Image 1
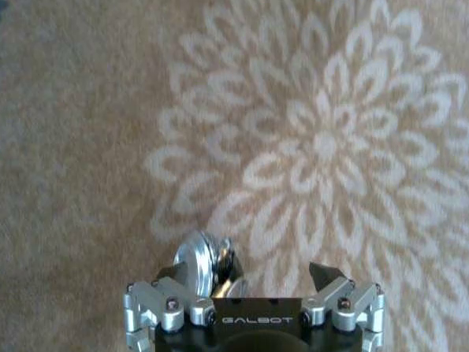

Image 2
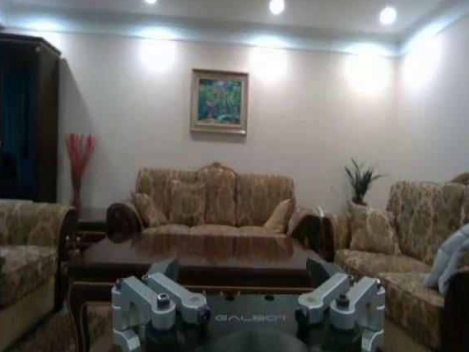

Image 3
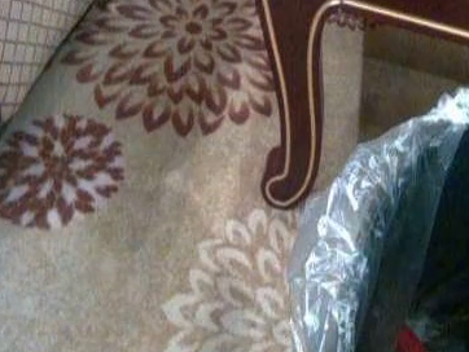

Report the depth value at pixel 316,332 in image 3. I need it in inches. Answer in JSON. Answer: {"result_in": 6.1}
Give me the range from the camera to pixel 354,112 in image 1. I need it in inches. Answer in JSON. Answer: {"result_in": 13.0}
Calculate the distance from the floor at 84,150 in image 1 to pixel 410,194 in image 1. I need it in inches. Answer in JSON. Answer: {"result_in": 15.5}
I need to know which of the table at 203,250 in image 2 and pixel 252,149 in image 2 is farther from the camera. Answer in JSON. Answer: {"result": "pixel 252,149 in image 2"}
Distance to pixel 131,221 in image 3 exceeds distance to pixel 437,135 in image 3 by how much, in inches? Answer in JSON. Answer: {"result_in": 22.0}
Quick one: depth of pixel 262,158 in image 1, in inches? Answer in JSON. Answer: {"result_in": 12.1}
